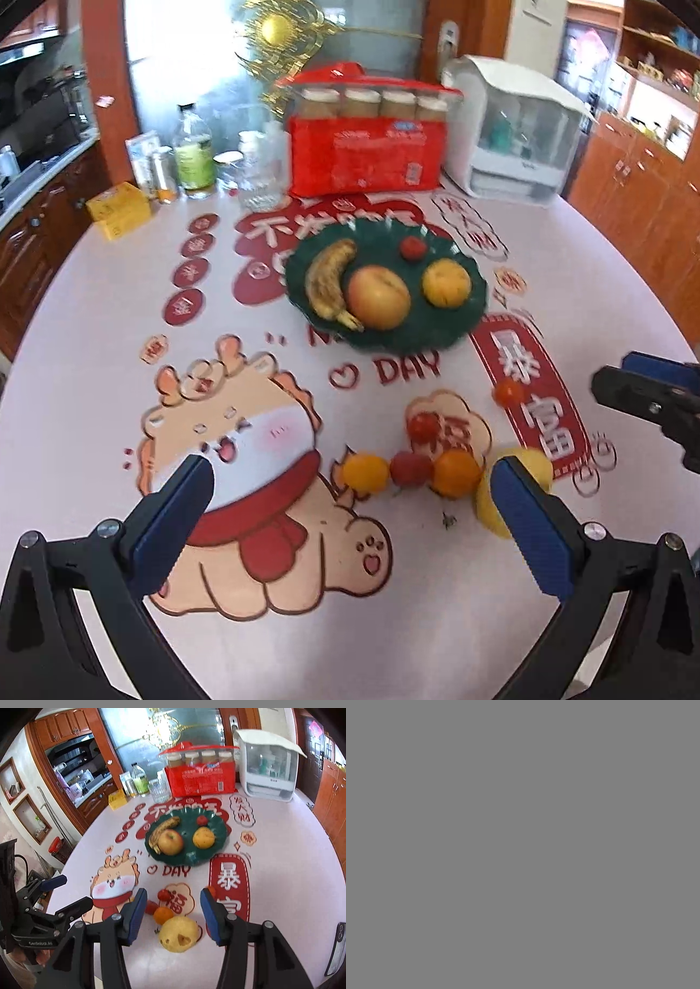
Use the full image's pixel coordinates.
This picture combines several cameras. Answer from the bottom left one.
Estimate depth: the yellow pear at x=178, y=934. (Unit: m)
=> 0.183
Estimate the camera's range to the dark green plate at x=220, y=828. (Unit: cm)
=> 35.1
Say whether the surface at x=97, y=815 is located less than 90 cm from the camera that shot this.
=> no
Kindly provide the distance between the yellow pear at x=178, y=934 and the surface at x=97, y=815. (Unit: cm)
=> 167.5
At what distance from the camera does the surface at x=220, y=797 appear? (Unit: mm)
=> 488
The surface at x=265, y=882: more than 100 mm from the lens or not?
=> yes
